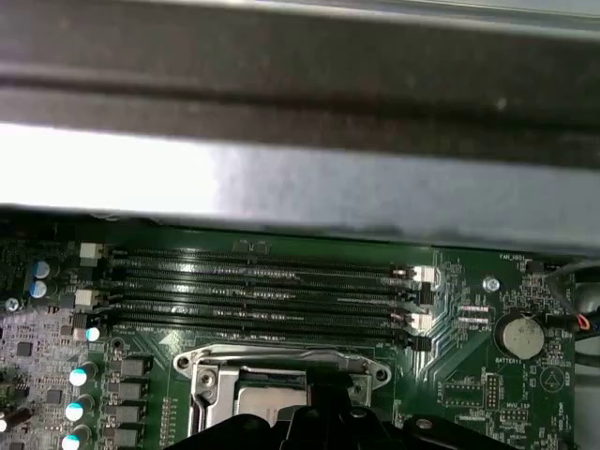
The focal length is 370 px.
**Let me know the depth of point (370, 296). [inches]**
About 7.0 inches.

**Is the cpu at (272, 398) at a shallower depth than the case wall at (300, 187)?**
No.

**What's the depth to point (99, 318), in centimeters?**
About 16.2 centimeters.

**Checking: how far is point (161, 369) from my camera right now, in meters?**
About 0.174 meters.

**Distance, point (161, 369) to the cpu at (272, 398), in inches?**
About 2.1 inches.

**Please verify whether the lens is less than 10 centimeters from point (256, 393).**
No.

